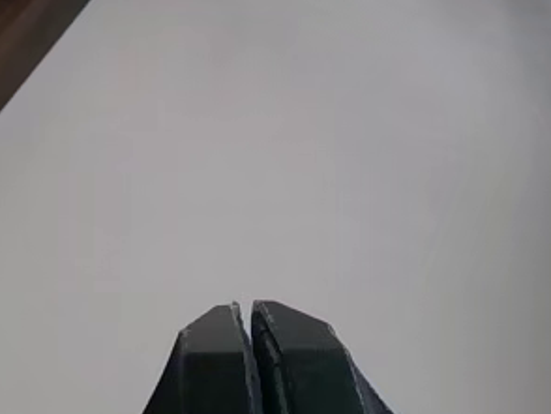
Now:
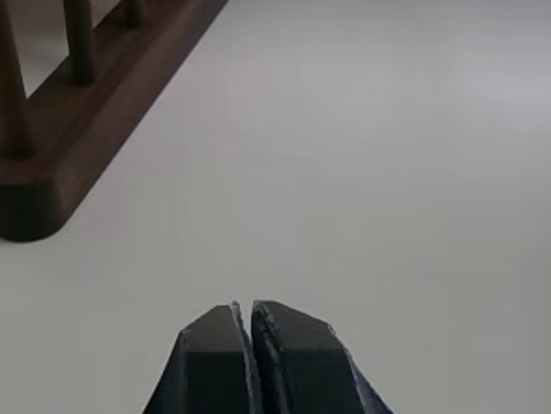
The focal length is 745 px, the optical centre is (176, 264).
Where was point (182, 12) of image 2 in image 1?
[12, 27]
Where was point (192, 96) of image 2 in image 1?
[25, 133]
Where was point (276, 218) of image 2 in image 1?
[124, 300]
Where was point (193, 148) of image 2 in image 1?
[22, 204]
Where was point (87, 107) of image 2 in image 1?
out of view
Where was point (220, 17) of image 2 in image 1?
[67, 34]
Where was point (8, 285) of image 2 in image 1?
out of view
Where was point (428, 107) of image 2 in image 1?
[313, 147]
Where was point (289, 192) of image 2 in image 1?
[143, 262]
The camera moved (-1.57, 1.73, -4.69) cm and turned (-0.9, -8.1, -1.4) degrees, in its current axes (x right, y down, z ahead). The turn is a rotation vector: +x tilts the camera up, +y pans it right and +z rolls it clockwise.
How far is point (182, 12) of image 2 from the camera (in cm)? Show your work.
Match in image 1: (12, 27)
Lens distortion: small
Without the rotation = (12, 27) rotated by (0.9, 8.1, 1.4) degrees = (125, 16)
Shift in x = 125 - 182 = -57 px
Pixels from centre = 125 - 176 = -51 px
Depth = (focal length · move right - pixels from centre · move ahead) / shift = (745 · (-1.57) - (-51) · (-4.69)) / (-57) = (-1169.65 - 239.19) / (-57) = -1408.84 / (-57) = 24.7 cm
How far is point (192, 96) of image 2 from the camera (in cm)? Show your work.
Match in image 1: (25, 133)
Lens distortion: small
Without the rotation = (25, 133) rotated by (0.9, 8.1, 1.4) degrees = (135, 121)
Shift in x = 135 - 192 = -57 px
Pixels from centre = 135 - 176 = -41 px
Depth = (focal length · move right - pixels from centre · move ahead) / shift = (745 · (-1.57) - (-41) · (-4.69)) / (-57) = (-1169.65 - 192.29) / (-57) = -1361.94 / (-57) = 23.9 cm
